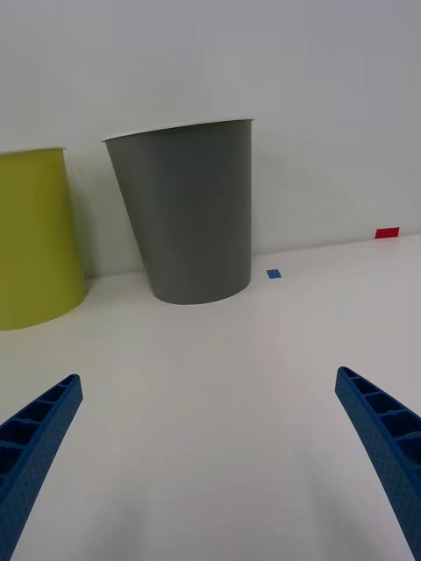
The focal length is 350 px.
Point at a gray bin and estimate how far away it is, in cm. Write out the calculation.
Location: (189, 207)
Edge pixels: (177, 127), (204, 302)
Span in the image = sqrt((204 - 177)**2 + (302 - 127)**2) = 177 px
True span ~ 22.5 cm
Depth = focal length * true span / span in the image = 350 * 22.5 / 177 = 44.5 cm
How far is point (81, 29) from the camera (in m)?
0.50
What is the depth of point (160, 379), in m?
0.33
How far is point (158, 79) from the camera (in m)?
0.53
